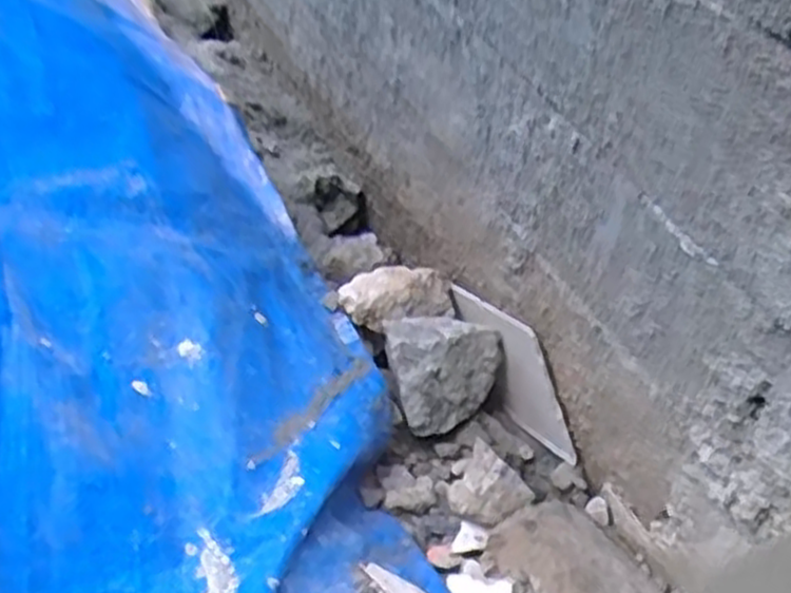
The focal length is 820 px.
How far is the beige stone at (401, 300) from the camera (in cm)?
120.1
